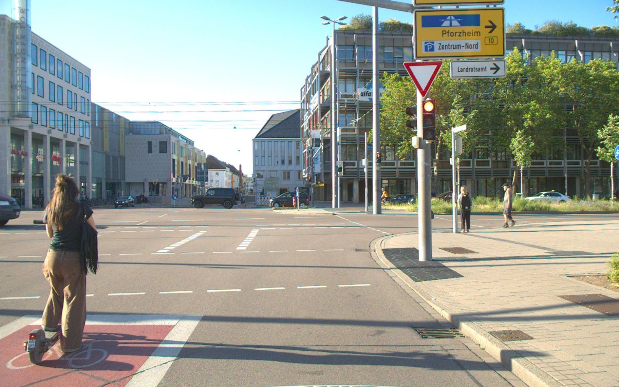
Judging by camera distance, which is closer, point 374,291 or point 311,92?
point 374,291

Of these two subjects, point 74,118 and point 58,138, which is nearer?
point 58,138

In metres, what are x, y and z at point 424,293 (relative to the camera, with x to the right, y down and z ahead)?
(1.70, 1.41, 7.82)

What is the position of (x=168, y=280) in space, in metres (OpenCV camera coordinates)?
(-2.41, 1.40, 9.02)

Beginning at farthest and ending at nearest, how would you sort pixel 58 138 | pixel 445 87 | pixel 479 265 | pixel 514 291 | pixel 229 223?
pixel 58 138, pixel 445 87, pixel 229 223, pixel 479 265, pixel 514 291

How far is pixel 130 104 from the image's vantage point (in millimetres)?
33109

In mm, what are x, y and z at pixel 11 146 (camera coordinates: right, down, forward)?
(-34272, -5083, 61045)

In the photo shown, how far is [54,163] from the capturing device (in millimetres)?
79975

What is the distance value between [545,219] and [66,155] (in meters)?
69.6

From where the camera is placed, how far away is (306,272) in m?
9.68

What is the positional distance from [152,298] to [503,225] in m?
17.0

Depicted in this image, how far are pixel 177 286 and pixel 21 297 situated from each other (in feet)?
7.10

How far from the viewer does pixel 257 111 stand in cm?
3702

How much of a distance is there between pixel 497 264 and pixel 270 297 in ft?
16.3

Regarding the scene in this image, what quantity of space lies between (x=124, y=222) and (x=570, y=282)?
20689mm

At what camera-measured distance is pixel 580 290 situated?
747 cm

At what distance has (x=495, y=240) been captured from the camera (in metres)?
14.9

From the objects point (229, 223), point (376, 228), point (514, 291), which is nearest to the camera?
point (514, 291)

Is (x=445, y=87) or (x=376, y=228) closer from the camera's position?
(x=376, y=228)

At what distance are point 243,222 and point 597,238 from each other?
1435 centimetres

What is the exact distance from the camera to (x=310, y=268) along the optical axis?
10231 millimetres

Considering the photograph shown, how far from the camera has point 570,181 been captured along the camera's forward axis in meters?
71.1

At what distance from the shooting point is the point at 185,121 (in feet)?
110
